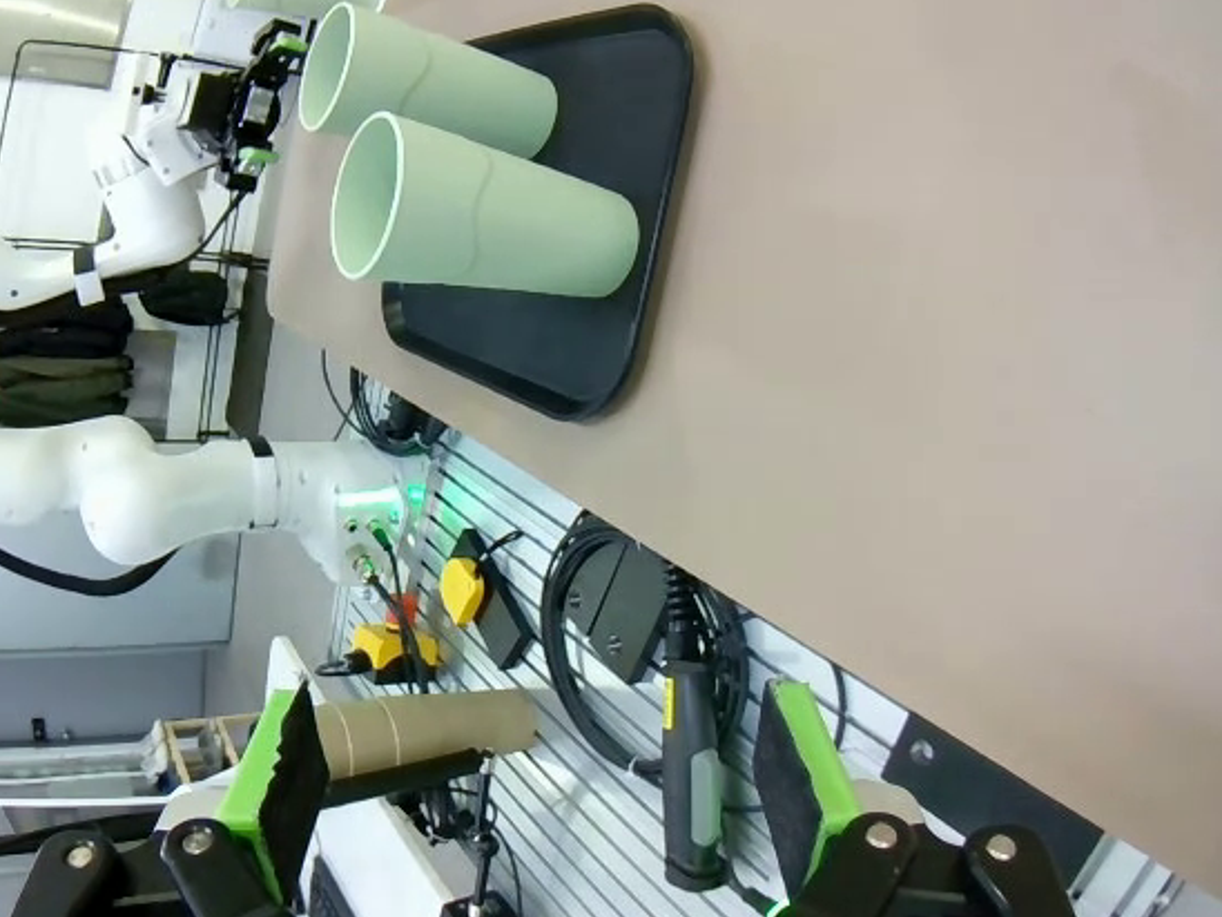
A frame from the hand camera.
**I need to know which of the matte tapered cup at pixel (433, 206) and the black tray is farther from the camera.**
The black tray

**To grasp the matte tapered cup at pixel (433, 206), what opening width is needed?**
~7.2 centimetres

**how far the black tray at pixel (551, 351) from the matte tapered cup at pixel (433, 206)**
~17.6 centimetres

